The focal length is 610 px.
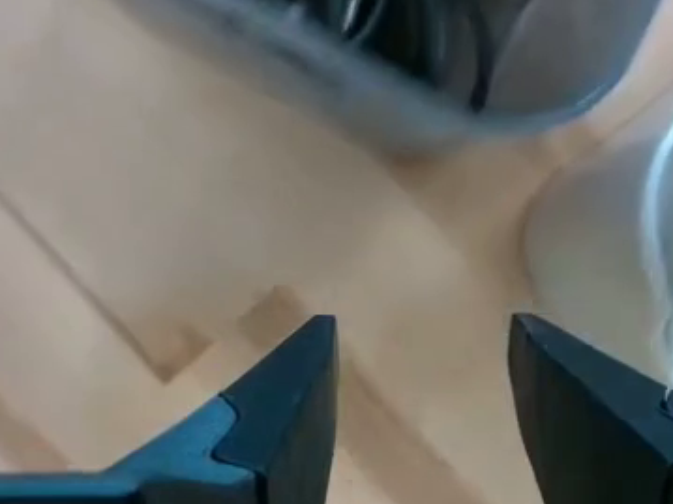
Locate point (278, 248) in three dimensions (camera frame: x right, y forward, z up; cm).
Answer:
(-1.6, 17.6, 0.1)

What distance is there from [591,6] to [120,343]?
0.561 feet

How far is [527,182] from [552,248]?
0.022 m

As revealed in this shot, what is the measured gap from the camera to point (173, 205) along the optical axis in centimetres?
17.5

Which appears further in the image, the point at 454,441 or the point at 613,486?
the point at 454,441

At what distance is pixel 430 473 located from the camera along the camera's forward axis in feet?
0.579

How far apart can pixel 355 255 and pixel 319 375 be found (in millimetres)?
96

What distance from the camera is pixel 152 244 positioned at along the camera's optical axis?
6.86 inches

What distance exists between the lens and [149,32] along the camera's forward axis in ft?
0.578

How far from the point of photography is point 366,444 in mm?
176

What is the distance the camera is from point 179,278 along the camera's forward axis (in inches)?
6.86

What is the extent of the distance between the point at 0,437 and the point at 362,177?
0.121 meters

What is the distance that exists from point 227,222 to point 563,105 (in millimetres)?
106

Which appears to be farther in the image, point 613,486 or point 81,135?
point 81,135

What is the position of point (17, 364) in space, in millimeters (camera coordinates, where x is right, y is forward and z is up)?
(-86, 171, -30)

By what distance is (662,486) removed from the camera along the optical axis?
2.45 inches

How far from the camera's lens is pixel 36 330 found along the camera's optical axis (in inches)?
6.76

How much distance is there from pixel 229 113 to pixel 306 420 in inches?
4.74

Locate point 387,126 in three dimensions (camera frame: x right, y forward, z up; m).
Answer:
(0.015, 0.179, 0.037)

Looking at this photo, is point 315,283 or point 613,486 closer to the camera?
point 613,486

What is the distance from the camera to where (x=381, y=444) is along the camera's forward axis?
0.176 m
